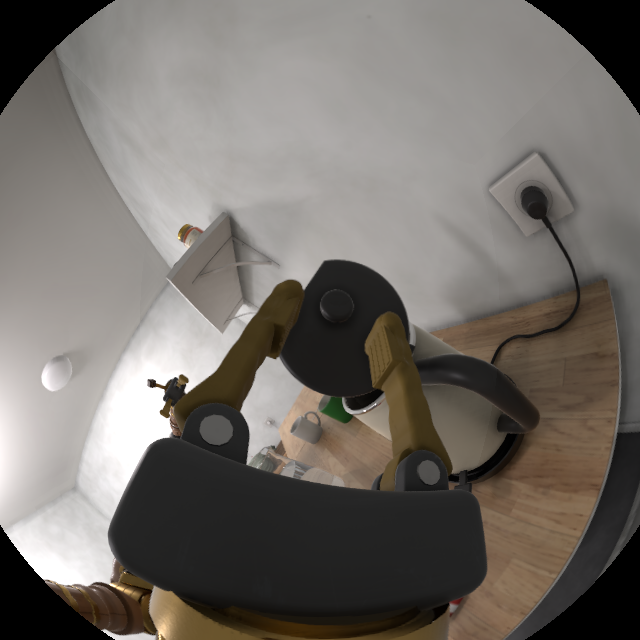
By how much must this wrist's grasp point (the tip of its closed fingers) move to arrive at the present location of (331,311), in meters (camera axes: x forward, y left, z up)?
(0.022, 0.002, 0.005)

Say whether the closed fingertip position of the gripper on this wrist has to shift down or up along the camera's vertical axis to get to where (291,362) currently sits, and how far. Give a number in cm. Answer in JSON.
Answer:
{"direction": "down", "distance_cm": 3.2}

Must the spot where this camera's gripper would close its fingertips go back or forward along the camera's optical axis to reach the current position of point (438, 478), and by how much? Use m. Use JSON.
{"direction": "back", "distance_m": 0.082}

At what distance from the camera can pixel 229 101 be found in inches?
8.99

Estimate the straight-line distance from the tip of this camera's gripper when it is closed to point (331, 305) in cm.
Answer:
2.5

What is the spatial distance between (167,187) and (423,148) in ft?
2.545

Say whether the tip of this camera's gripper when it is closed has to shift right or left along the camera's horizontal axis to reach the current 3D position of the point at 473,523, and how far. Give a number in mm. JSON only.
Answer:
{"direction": "right", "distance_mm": 28}

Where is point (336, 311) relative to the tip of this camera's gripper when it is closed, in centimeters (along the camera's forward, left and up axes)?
(2.2, -0.1, 0.5)

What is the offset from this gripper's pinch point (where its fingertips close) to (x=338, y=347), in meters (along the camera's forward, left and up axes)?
(0.034, -0.004, -0.022)

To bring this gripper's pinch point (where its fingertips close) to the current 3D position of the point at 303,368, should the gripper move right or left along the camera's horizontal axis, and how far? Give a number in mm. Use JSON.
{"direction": "left", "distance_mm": 22}

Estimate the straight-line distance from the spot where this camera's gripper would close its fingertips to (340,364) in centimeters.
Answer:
4.7

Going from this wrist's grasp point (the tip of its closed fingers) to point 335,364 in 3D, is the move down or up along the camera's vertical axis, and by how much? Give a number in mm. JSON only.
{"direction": "down", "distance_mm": 34}

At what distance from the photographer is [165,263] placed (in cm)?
179.3

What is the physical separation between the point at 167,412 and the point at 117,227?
1344mm

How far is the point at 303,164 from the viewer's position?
309 millimetres

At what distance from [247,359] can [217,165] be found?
1.679ft

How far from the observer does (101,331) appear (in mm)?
1288

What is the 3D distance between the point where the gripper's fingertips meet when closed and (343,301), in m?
0.028

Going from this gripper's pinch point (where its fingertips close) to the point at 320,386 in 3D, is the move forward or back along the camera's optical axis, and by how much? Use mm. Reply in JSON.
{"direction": "forward", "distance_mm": 29}

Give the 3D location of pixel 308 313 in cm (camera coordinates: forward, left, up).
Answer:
(17.6, 0.9, 0.5)
